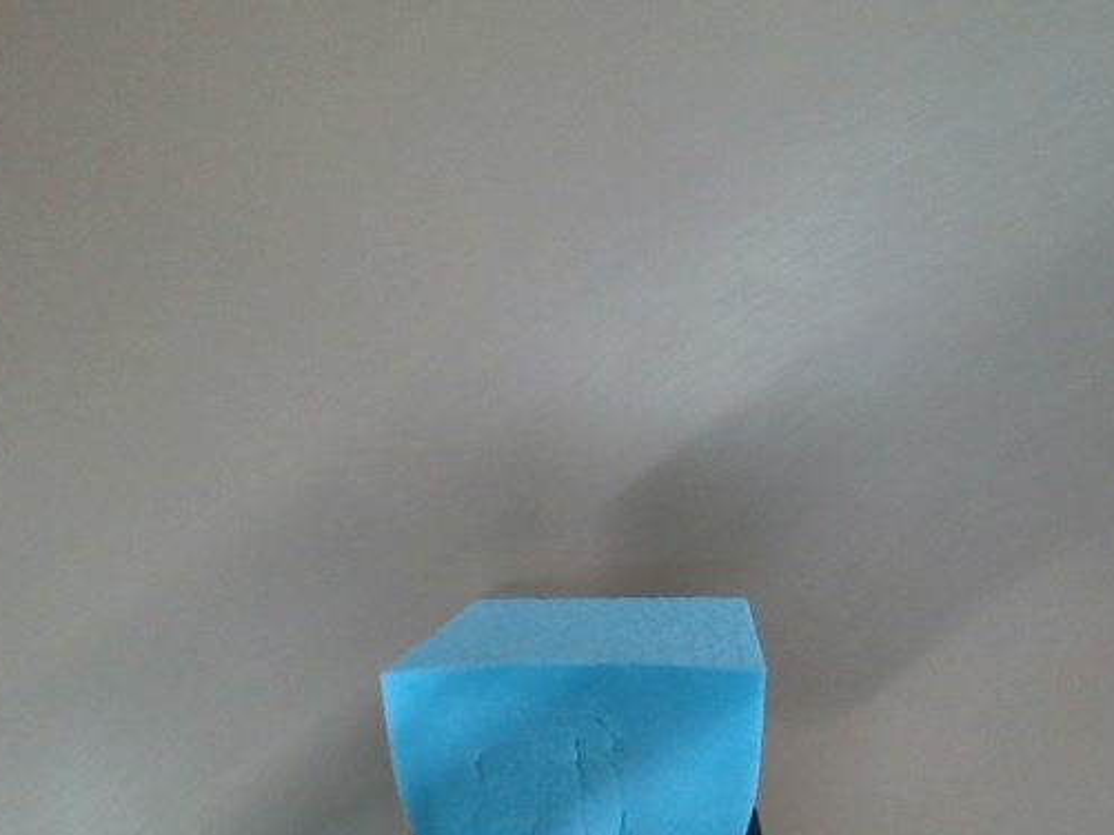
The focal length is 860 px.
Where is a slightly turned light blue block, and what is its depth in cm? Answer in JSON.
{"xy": [575, 738], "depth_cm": 12.5}
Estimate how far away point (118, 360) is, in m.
0.22
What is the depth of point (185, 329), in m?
0.22
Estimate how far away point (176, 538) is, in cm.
22.7
